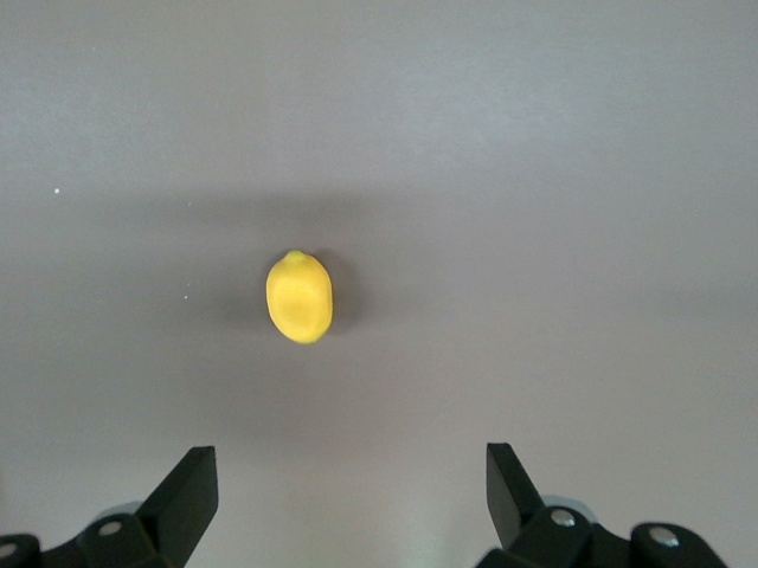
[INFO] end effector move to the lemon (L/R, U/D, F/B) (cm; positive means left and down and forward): (6.1, -3.2, 25.3)
